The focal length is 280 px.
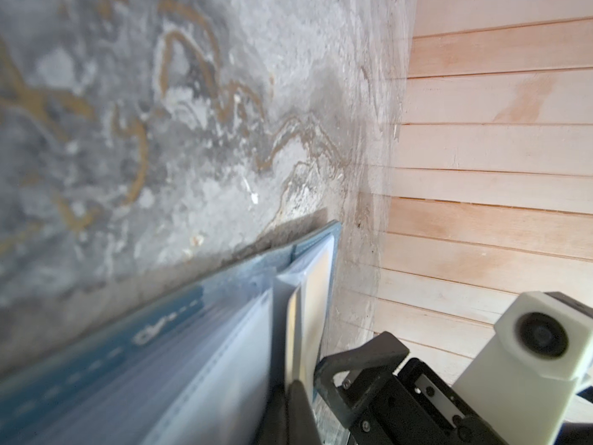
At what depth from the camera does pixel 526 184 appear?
46.3cm

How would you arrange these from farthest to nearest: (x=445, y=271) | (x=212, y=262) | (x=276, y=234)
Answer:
(x=445, y=271)
(x=276, y=234)
(x=212, y=262)

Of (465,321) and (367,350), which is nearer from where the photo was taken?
(367,350)

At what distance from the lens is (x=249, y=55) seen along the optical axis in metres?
0.075

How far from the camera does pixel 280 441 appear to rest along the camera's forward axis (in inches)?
2.59

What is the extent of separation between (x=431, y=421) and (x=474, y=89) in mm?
464

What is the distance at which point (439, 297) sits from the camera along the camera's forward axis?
0.553m

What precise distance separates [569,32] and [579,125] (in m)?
0.117

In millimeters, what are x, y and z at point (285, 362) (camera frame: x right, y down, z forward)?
(-4, 41, 88)

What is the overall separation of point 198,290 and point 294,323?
0.037 metres

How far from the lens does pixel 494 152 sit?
47.0cm

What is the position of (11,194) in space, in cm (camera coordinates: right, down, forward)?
(-3.5, -0.3, 3.4)

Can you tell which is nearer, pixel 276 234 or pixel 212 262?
pixel 212 262

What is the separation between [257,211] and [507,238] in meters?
0.544

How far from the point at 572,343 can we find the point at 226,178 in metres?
0.175

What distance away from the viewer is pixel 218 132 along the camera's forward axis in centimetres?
6.7

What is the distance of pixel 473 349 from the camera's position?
552 mm

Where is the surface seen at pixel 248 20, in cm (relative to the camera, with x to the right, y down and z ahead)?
(-1.2, -4.7, 7.2)

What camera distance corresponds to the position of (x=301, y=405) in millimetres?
78

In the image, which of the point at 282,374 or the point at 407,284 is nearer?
the point at 282,374

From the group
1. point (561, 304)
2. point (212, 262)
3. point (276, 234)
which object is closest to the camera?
point (212, 262)

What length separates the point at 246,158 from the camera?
0.078m
